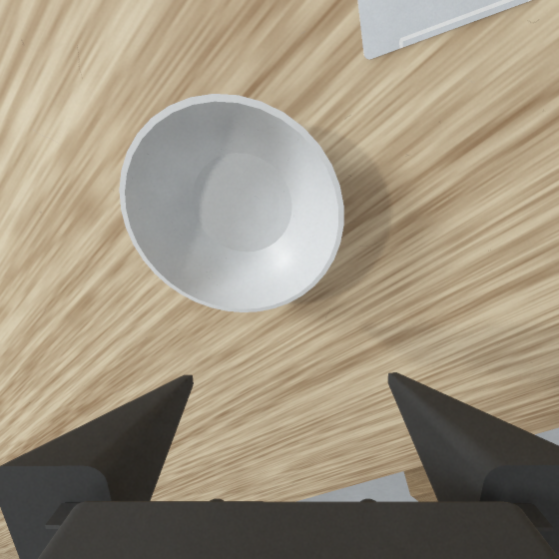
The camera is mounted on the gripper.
camera-to-spot at pixel [31, 260] minus camera-to-spot at pixel [304, 171] (inches)?
Answer:
roughly 2.6 inches
Tell me which of the spot at pixel [548, 148] and the spot at pixel [110, 273] sits nearer to the lens.
Answer:
the spot at pixel [548, 148]
Please tell me the depth of the bowl at pixel [232, 203] as seen from the camera. Give it in inches.
Answer:
roughly 7.6 inches
how much further back is the spot at pixel [477, 305] compared to the spot at pixel [215, 62]
Give it in inches.
Answer:
roughly 3.0 inches
What depth would a depth sensor at the camera report for the spot at pixel [213, 84] (inches)?
Answer:
roughly 6.3 inches
how far the spot at pixel [304, 171] from the bowl at pixel [232, 203]
Give it in inches.
Answer:
roughly 2.2 inches
Any idea how far the spot at pixel [110, 273] is from the spot at pixel [213, 84] (inches)?
Answer:
roughly 6.6 inches
